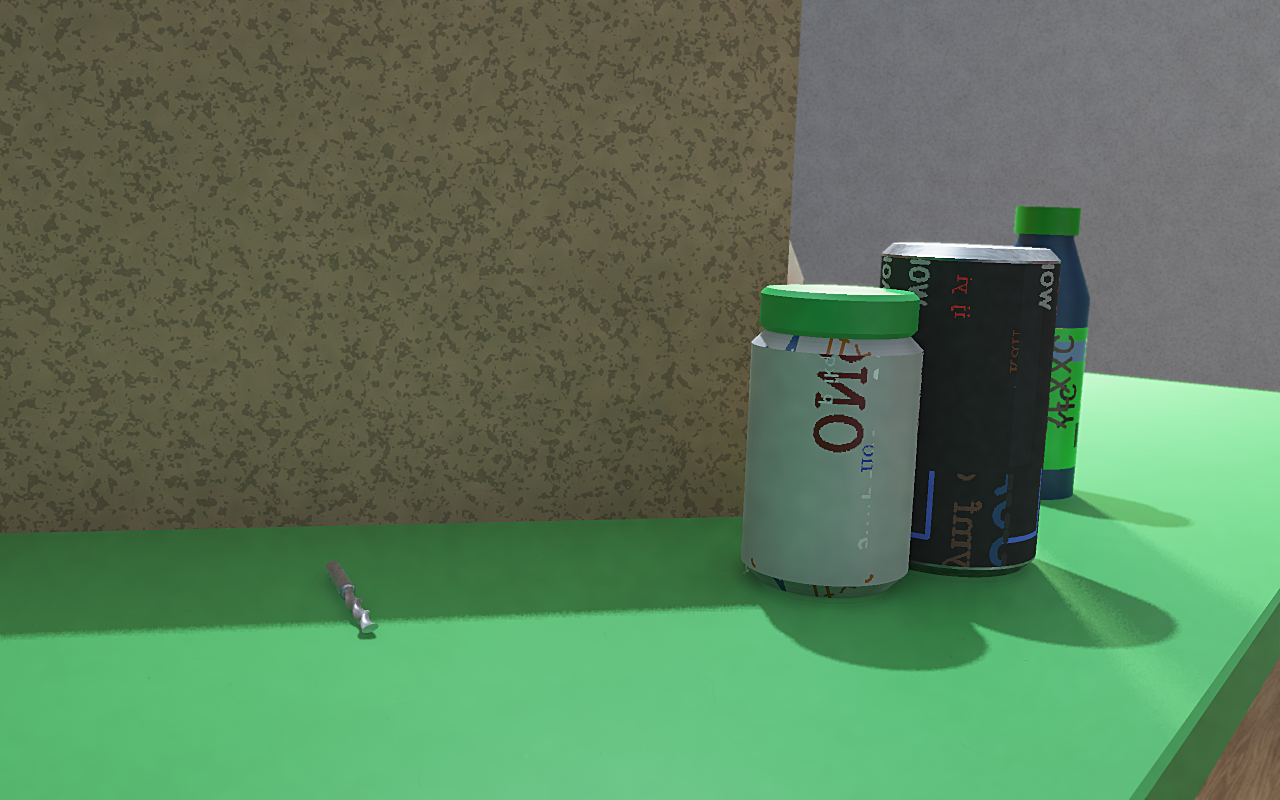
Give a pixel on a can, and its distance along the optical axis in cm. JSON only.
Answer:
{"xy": [978, 401], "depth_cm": 44.9}

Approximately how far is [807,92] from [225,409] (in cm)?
472.1

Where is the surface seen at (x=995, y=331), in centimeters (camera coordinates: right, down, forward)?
(12.8, -2.5, 44.5)

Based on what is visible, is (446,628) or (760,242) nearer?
(446,628)

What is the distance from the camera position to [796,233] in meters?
5.07

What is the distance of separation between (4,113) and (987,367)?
0.37 meters

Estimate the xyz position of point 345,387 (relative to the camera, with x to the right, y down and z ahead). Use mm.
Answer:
(-118, -5, 497)

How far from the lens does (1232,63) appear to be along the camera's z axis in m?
3.61

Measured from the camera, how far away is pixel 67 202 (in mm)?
463

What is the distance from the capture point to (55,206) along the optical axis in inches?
18.20

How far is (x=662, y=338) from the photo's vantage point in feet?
1.72

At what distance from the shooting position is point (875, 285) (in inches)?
186.85

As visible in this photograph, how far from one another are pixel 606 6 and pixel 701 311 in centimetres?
13.0

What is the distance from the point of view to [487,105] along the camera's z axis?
0.49 m

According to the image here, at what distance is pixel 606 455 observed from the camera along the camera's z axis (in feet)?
1.72

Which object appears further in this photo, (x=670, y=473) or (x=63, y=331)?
(x=670, y=473)

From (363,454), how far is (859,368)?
0.682 feet
